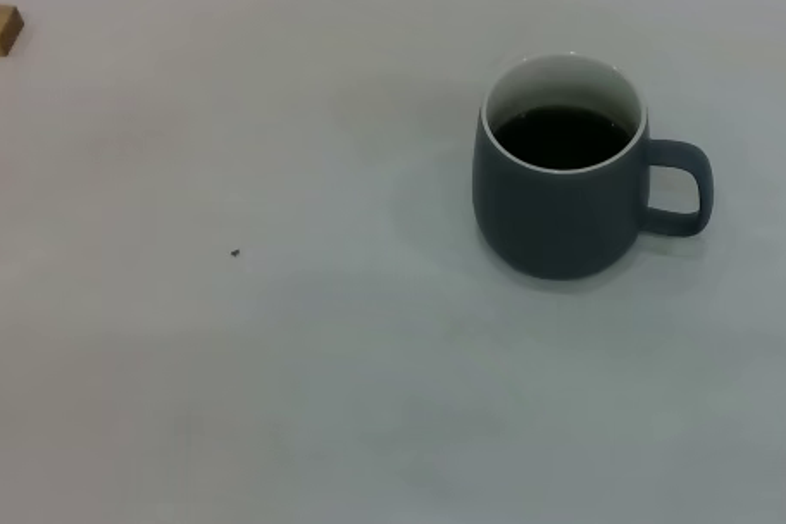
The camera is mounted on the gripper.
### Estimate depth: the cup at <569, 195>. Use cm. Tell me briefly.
The cup at <569, 195> is at a depth of 50.8 cm.

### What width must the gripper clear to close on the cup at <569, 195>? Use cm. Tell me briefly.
To fit around the cup at <569, 195>, the fingers should spread 10.1 cm.

